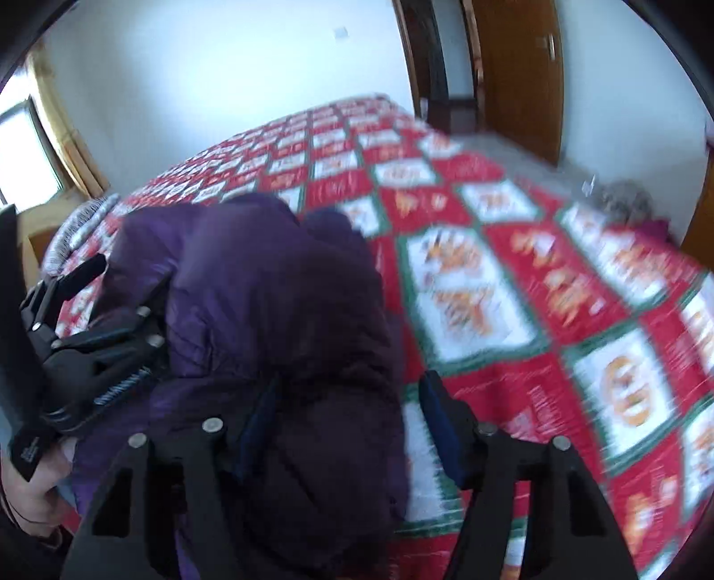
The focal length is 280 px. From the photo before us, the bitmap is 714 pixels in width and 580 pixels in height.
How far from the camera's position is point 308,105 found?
62.95 inches

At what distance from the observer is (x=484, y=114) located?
6.111 feet

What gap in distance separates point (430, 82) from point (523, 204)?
134.70 inches

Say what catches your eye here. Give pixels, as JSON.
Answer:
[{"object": "jacket", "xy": [277, 304]}]

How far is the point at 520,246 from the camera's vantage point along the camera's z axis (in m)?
0.21

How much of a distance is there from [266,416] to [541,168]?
2.14m

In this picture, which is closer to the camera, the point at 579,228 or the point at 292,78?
the point at 579,228

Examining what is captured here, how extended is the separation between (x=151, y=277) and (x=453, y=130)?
9.064ft

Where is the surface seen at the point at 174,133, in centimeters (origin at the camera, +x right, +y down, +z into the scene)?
(-134.6, -133.5, 146.0)

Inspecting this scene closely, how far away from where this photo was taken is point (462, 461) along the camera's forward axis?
0.06 metres

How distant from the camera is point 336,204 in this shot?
32.9cm

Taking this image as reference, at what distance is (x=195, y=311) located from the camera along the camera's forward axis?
0.440 feet

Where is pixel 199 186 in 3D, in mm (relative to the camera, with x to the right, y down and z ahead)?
(-392, -314, 584)

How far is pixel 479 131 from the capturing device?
200.9cm

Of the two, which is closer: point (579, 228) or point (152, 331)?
point (152, 331)

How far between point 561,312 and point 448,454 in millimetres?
162

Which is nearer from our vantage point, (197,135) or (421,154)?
(421,154)

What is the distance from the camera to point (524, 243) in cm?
21.6
